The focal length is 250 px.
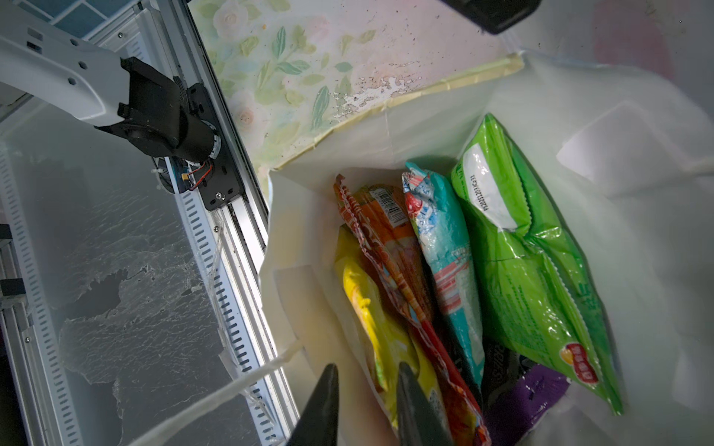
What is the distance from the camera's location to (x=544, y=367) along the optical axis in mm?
186

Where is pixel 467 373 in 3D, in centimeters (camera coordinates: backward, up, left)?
(-17.0, -9.0, -7.3)

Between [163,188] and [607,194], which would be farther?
[163,188]

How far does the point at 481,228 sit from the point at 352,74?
1.031ft

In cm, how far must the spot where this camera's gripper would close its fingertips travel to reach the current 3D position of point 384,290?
6.6

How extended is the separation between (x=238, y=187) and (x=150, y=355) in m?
0.30

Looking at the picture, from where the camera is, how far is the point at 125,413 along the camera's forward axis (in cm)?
41.4

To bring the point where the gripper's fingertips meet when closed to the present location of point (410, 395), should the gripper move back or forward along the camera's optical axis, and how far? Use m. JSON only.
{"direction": "back", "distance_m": 0.020}

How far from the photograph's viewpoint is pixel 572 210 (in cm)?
15.0

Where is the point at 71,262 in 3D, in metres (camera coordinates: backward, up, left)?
(-0.456, -0.052, 0.527)

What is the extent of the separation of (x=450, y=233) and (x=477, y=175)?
39 millimetres

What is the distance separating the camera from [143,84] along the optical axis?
10.99 inches

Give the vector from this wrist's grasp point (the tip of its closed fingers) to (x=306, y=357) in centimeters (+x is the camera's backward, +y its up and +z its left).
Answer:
(-2.2, -0.4, 2.5)

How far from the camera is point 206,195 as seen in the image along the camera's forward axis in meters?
0.40

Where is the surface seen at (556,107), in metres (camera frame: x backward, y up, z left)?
(-0.111, 0.051, -0.087)

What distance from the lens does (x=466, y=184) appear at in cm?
17.1

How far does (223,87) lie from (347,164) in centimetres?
40.0

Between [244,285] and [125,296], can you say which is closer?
[244,285]

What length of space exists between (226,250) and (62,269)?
339 millimetres

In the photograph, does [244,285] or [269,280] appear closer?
[269,280]

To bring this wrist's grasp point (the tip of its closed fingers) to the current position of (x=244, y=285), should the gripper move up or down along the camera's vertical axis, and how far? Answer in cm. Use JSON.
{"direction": "down", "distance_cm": 2.8}

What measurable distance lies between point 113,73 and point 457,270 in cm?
36.2

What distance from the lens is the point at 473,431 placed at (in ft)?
0.52

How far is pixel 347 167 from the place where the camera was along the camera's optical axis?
152mm

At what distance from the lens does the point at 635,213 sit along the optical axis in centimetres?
12.0

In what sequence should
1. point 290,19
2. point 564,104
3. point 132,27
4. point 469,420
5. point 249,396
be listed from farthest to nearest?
point 132,27 → point 290,19 → point 249,396 → point 469,420 → point 564,104

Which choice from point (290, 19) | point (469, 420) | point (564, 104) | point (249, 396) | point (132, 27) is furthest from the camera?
point (132, 27)
